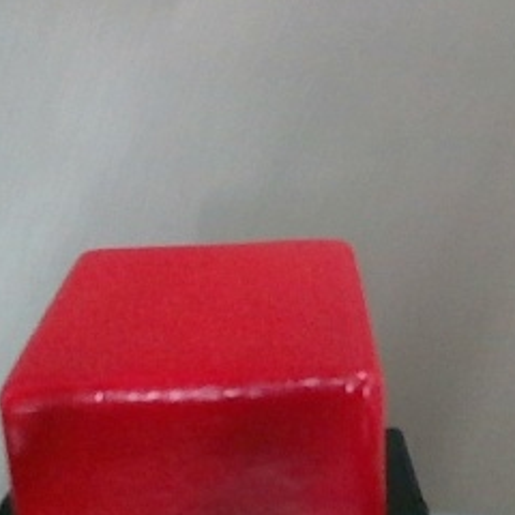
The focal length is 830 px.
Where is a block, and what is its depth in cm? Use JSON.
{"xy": [194, 387], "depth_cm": 10.6}
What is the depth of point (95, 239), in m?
0.23
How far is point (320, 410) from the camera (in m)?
0.11
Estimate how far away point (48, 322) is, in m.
0.12
